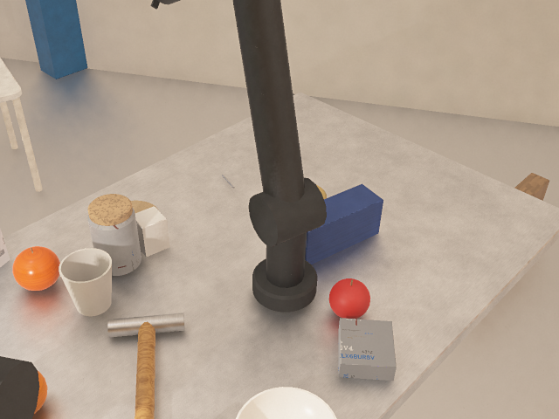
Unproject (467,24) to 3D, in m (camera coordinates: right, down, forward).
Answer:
(0.877, -0.864, 3.004)

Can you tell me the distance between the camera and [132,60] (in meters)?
3.52

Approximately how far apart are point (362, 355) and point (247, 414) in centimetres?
18.2

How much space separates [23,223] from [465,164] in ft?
6.25

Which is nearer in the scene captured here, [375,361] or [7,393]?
[7,393]

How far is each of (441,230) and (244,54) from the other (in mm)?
534

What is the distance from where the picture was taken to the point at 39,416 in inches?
33.33

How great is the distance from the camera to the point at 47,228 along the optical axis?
3.779ft

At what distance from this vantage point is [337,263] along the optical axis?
1.09m

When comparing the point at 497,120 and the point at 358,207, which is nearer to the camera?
the point at 358,207

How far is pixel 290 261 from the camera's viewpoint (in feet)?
3.16

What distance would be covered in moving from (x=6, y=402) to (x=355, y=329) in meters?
0.48

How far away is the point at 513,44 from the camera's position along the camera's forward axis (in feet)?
9.89

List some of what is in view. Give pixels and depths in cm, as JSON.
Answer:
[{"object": "cup", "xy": [86, 269], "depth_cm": 100.3}]

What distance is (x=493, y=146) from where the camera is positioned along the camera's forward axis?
3.05m

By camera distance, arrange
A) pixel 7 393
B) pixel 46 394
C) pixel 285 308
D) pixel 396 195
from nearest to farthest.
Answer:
pixel 7 393 < pixel 46 394 < pixel 285 308 < pixel 396 195

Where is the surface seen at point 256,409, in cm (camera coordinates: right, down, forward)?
(-3.0, 26.0, 83.8)

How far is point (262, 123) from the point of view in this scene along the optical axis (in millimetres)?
862
